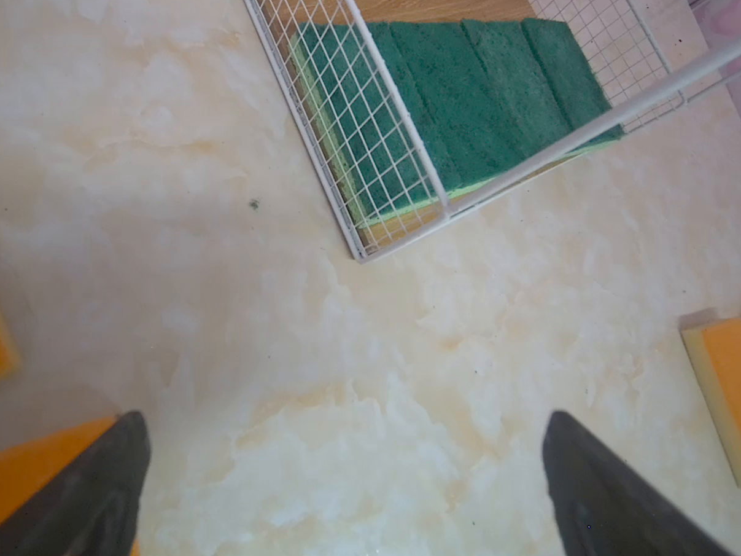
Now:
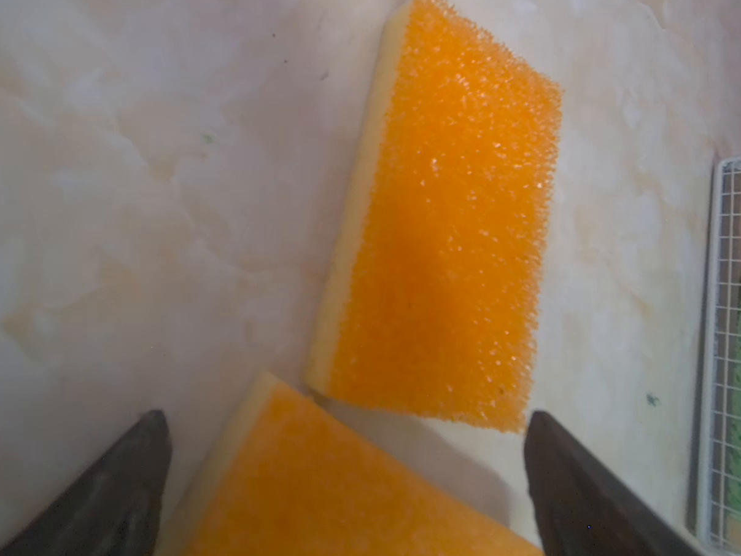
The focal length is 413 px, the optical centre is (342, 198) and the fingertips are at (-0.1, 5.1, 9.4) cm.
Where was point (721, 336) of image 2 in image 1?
[304, 104]
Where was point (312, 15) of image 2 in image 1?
out of view
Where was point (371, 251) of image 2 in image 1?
out of view
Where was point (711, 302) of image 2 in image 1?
[284, 86]
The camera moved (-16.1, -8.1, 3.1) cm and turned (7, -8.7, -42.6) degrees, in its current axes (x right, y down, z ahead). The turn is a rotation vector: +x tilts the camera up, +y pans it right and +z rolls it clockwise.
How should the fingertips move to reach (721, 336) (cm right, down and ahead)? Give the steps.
Same point in image 1: (304, 104)
Lens distortion: small
Without the rotation = (304, 104) rotated by (-7, 8.7, 42.6) degrees = (416, 172)
Disparity in x = 416 - 721 = -305 px
Pixels from centre = 416 - 342 = 74 px
Depth = (focal length * move right - pixels from centre * move ahead) / disparity = (413 * (-16.1) - 74 * 3.1) / (-305) = (-6649.3 - 229.4) / (-305) = -6878.7 / (-305) = 22.6 cm
Right of the camera: about 20.9 cm
Down from the camera: about 7.1 cm
From the fingertips = (right, down, depth) - fingertips = (20.9, 7.1, 22.6) - (-0.1, 5.1, 9.4) = (21.0, 2.0, 13.2) cm
Is that point where the fingertips would close? no
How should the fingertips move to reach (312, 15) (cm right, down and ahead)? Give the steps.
Same point in image 1: out of view, so can't triangulate
Depth: about 12.9 cm
Right of the camera: about -0.9 cm
Down from the camera: about -5.4 cm
From the fingertips = (right, down, depth) - fingertips = (-0.9, -5.4, 12.9) - (-0.1, 5.1, 9.4) = (-0.8, -10.5, 3.5) cm
Is that point where the fingertips would close? no
